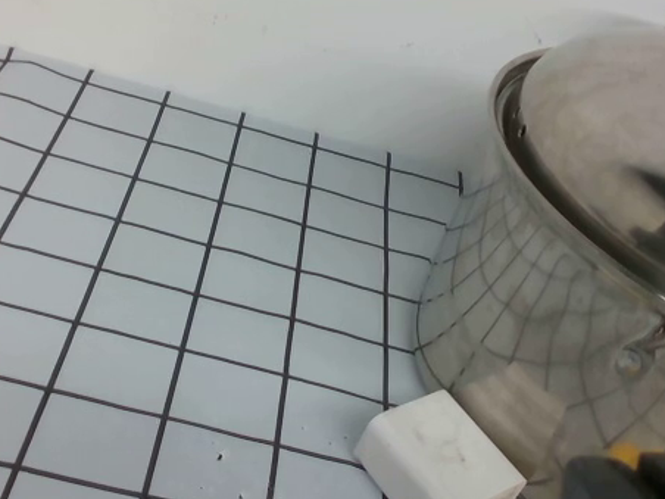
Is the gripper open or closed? I can't tell, because too little of the gripper can be clearly seen.
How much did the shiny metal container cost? The photo can't tell me what it cost.
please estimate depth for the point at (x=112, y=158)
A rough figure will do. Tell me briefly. Estimated at 51cm.
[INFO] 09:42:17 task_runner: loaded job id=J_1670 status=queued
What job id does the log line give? The log line gives the job id J_1670.
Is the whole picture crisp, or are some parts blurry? Some parts are blurry, especially the dark shapes near the lower right corner.
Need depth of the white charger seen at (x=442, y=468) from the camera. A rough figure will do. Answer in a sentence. Its depth is about 36cm.
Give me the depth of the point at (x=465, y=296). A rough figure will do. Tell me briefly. Somewhere near 41cm.
